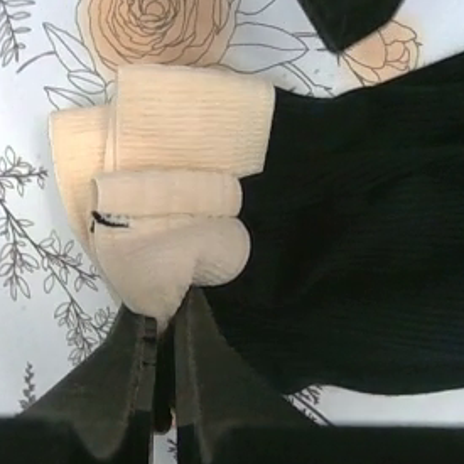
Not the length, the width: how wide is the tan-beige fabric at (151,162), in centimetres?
4.3

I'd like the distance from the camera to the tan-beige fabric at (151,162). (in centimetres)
15.1

